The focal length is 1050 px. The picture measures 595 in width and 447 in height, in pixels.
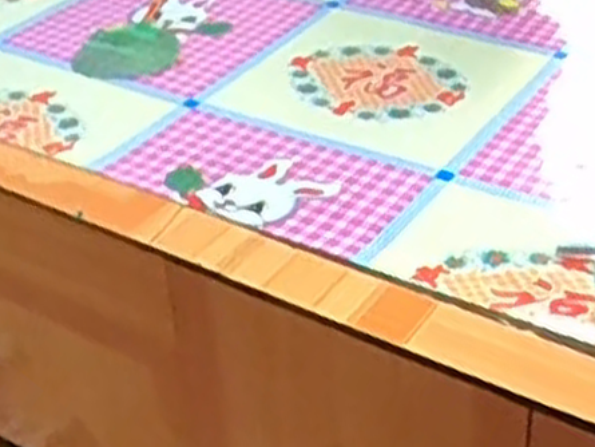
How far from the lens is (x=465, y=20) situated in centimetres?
155.3

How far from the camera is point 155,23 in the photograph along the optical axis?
158.2 centimetres

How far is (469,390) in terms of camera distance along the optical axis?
3.048ft

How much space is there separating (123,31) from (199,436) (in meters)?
0.625

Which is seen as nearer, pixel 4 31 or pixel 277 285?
pixel 277 285

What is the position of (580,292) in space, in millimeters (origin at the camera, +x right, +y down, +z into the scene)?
(276, 67, 1014)

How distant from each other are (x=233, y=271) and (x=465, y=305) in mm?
231

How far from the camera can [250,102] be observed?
135.3 cm

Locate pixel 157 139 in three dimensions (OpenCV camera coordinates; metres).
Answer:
(-0.170, -0.102, 1.289)

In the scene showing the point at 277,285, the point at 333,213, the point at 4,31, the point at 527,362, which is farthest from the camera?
the point at 4,31

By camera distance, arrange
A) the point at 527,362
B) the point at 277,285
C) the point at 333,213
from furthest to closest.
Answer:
the point at 333,213 > the point at 277,285 > the point at 527,362

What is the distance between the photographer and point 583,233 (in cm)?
108.0

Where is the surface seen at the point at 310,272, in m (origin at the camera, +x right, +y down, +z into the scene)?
(0.013, 0.047, 1.026)

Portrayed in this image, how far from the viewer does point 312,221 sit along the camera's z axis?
1129mm

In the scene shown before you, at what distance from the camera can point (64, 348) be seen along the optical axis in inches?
52.34

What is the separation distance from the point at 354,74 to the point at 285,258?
0.455 meters

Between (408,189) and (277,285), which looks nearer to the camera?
(277,285)

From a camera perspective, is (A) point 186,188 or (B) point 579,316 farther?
(A) point 186,188

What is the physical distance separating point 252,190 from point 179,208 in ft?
0.280

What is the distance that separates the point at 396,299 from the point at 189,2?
793 mm

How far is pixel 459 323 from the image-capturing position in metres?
0.972

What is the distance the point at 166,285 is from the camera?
111.2 cm

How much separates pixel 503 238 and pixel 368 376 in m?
0.213
